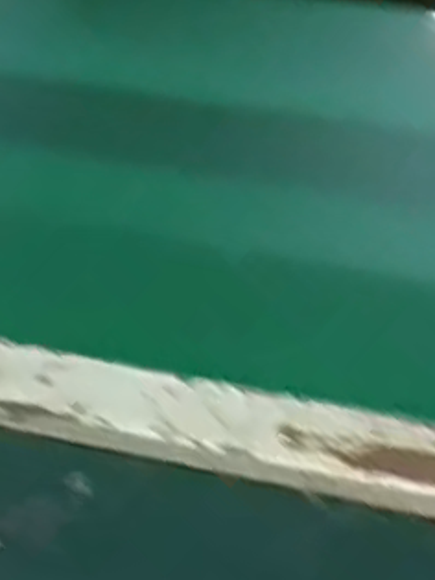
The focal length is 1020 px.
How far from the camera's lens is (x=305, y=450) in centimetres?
45.6

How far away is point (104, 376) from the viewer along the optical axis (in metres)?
0.484

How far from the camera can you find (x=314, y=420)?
1.528 ft

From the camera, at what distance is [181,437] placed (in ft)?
1.494

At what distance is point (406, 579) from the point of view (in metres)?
0.521
